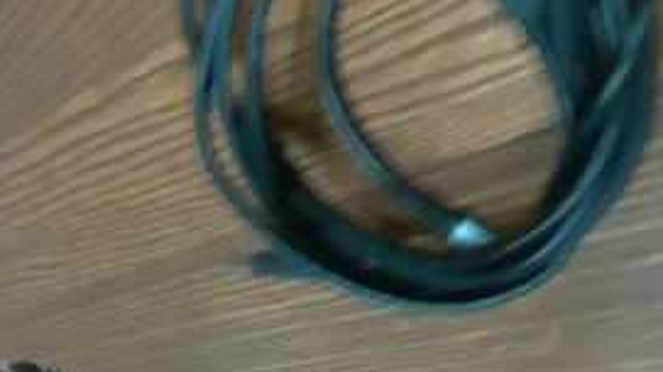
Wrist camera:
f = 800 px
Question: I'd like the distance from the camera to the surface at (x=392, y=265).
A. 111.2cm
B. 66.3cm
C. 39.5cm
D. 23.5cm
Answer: D

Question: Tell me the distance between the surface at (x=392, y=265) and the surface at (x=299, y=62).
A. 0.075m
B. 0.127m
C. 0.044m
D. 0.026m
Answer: A

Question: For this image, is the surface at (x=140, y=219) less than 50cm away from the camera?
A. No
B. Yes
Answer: B

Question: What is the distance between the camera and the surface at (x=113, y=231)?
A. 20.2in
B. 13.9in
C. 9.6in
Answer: B

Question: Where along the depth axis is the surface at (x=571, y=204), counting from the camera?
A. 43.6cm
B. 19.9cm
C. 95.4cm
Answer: B

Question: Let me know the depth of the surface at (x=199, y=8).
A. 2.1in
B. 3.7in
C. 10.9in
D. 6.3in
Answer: C

